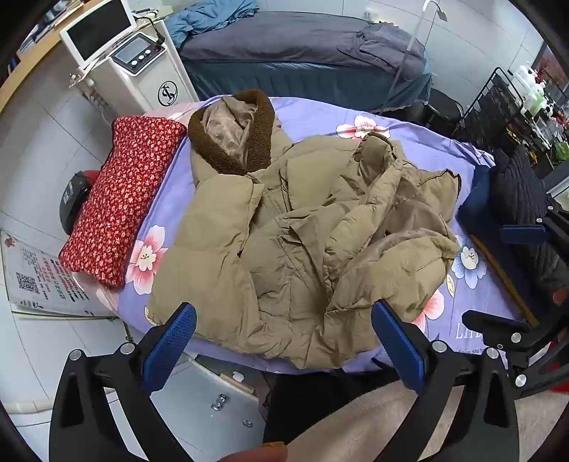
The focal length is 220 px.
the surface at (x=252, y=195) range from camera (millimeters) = 387
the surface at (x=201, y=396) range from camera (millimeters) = 703
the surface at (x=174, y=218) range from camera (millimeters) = 480
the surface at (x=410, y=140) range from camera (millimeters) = 518
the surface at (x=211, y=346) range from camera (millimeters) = 370
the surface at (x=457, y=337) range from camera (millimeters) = 355
